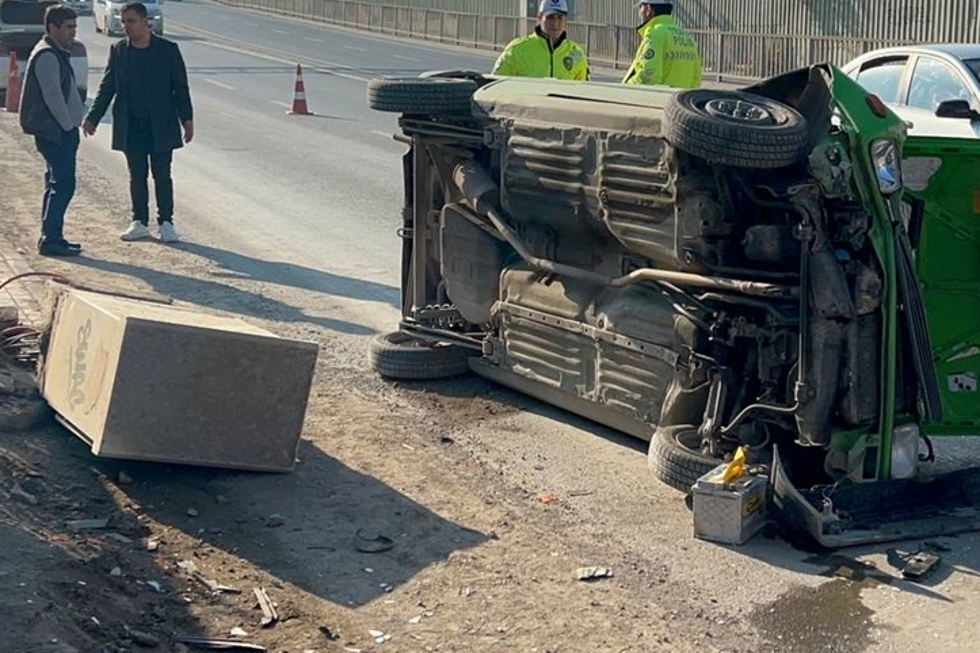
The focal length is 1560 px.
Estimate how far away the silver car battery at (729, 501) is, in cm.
569.5
